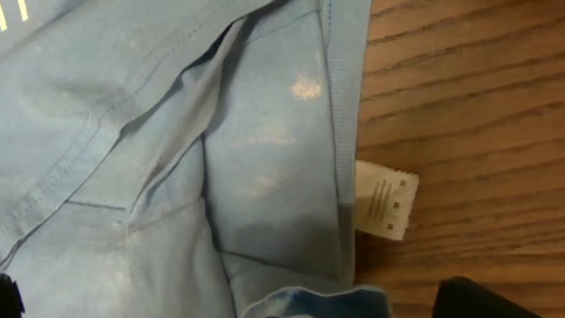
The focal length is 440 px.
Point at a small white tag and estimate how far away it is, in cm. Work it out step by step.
Location: (386, 186)
Endpoints: (371, 234), (388, 168)
Apparent size = √((388 − 371)² + (234 − 168)²) = 68 px
Actual size ≈ 2.6 cm
Distance from the camera = focal length × actual size ÷ apparent size = 440 × 2.6 ÷ 68 = 16.8 cm
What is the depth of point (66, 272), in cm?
18.7
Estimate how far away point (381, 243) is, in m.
0.171
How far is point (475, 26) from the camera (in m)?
0.162
